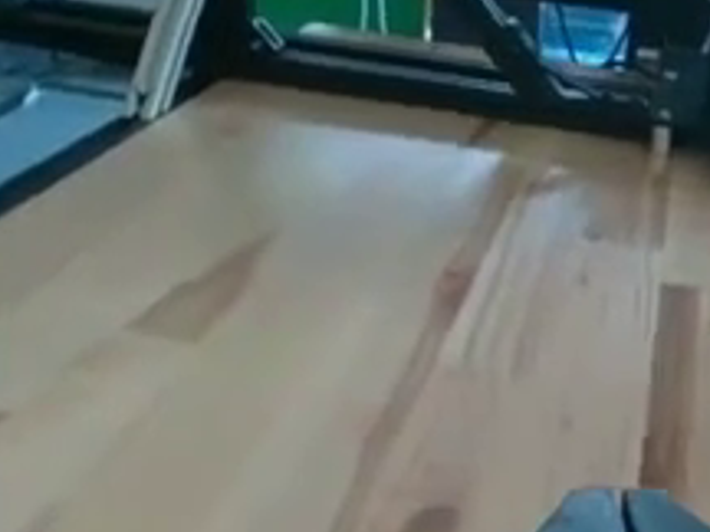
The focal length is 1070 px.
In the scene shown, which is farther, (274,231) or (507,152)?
(507,152)

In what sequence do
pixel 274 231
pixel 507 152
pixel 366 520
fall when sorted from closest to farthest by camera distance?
1. pixel 366 520
2. pixel 274 231
3. pixel 507 152

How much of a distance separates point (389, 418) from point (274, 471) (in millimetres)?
53

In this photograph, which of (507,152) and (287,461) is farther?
(507,152)

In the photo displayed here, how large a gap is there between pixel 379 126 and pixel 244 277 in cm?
24.3

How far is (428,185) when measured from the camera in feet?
2.049

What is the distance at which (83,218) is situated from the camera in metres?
0.562

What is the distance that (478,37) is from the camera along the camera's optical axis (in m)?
0.741

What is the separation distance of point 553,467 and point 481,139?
0.364 meters

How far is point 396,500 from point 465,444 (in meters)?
0.041

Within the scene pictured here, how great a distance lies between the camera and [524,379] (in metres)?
0.431

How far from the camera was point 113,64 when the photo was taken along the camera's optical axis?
33.00 inches

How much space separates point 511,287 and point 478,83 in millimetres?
291

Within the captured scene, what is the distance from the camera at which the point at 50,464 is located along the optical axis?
0.374 metres

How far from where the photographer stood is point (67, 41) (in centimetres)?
84.2

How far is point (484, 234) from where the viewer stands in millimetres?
564

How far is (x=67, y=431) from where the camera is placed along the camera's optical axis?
1.286 ft

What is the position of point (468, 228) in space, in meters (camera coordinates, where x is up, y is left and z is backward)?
(0.020, -0.063, -0.571)

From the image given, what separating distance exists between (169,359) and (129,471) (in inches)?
2.94

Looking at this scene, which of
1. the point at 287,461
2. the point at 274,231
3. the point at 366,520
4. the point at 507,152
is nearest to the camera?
the point at 366,520

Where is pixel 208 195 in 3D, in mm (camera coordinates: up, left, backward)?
(37, 75, -597)

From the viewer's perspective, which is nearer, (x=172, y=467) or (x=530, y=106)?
(x=172, y=467)

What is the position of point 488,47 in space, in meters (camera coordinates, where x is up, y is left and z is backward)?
(0.150, -0.094, -0.738)
